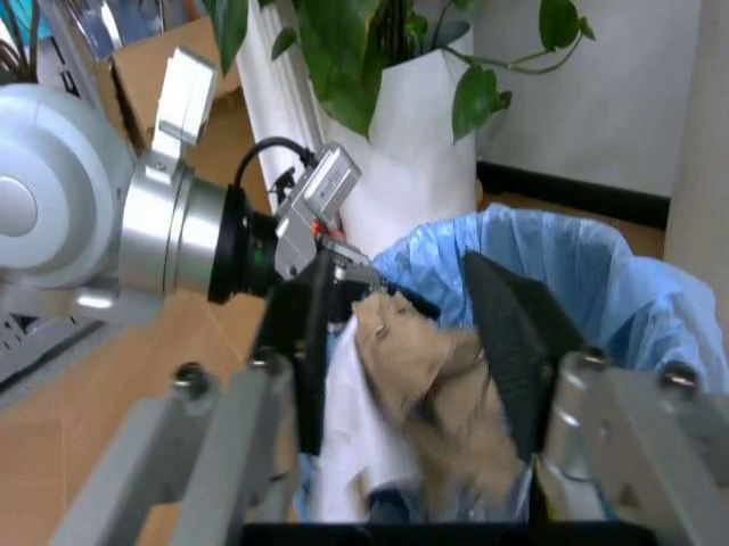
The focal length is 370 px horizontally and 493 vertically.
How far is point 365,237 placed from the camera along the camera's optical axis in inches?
36.62

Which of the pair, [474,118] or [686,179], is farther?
[474,118]

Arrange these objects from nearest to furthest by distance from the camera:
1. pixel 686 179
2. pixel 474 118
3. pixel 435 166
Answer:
pixel 686 179, pixel 474 118, pixel 435 166

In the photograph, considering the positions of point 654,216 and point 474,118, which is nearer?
point 474,118

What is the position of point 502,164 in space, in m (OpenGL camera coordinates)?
(0.442, 0.268, -1.158)

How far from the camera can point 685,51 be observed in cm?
74.1

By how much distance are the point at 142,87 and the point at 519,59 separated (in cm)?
107.3

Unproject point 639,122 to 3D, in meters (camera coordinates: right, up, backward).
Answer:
(0.643, 0.271, -0.846)

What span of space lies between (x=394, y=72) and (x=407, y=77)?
26 mm

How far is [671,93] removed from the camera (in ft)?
2.567

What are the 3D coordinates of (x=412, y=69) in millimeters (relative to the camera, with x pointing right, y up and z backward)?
(96, 296, -699)

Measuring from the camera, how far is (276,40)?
2.264 ft

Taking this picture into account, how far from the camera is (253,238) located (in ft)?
1.037

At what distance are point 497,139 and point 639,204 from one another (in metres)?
0.404

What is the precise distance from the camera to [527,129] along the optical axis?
41.74 inches

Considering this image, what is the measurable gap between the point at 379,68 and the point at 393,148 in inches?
7.08

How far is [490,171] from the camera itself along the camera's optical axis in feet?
3.930

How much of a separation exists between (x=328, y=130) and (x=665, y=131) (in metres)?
0.754

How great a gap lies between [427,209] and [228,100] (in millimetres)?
743

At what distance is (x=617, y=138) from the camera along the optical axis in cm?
89.1

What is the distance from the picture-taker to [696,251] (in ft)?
1.389

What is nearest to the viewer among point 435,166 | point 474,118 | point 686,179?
point 686,179
